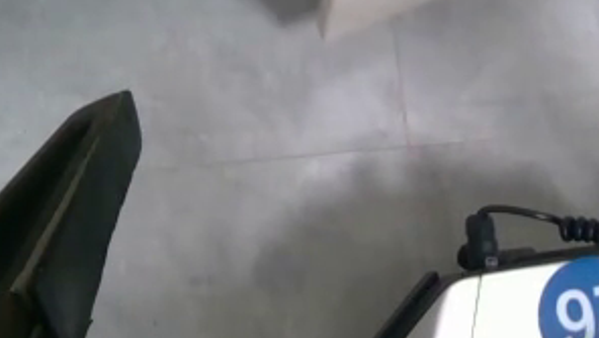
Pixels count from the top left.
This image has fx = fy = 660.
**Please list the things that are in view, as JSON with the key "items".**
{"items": ["grey floor with thin seams", "dark pointed finger-like part", "white panel with a blue marking", "black coiled cable with a plug", "pale beige object partly in view"]}

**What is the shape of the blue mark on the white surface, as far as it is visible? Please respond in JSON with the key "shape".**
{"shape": "round"}

**The surface at (179,19) or the surface at (551,272): which one is farther away from the camera?**
The surface at (179,19)

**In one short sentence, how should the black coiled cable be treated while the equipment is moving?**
It should be kept clear of obstacles so that it is neither snagged nor pulled loose.

**What distance separates the grey tiled floor at (300,175) from the camera? (in m)**
Approx. 0.787 m

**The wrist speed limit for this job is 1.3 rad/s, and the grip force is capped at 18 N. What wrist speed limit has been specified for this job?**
1.3 rad/s

